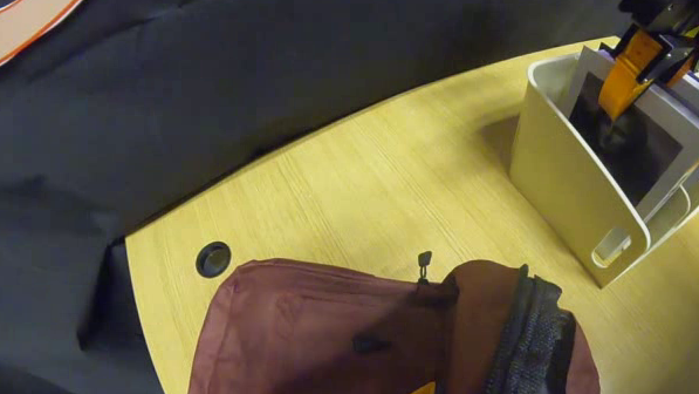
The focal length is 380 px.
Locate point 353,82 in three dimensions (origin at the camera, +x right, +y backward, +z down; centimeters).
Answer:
(-0.2, -49.0, -17.6)

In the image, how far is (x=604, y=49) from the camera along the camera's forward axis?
0.910 ft

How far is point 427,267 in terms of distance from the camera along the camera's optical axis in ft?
1.359

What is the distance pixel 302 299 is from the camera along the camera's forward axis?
13.41 inches

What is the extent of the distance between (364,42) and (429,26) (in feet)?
0.304

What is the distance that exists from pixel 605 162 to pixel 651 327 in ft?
0.776

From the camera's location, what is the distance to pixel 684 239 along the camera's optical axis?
0.366 metres

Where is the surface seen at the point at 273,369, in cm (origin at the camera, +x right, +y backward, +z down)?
(-7.9, -30.7, 17.4)

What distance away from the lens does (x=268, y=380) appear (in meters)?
0.302

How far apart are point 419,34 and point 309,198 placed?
287mm

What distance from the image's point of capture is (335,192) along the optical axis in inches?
19.95

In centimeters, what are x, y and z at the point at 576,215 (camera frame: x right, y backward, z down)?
(24.8, -35.7, 1.7)

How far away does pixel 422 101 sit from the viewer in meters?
0.594

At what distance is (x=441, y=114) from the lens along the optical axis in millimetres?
570

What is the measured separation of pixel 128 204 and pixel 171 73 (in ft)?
0.763

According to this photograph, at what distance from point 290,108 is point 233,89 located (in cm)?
9.6

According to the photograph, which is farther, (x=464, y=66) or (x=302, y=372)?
(x=464, y=66)

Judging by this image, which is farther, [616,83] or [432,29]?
[432,29]

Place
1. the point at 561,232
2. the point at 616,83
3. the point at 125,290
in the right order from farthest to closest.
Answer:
the point at 125,290 → the point at 561,232 → the point at 616,83

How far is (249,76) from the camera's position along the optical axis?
398 millimetres

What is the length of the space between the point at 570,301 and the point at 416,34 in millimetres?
425

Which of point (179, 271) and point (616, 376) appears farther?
point (179, 271)

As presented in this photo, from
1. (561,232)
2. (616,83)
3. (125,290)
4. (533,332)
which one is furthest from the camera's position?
(125,290)
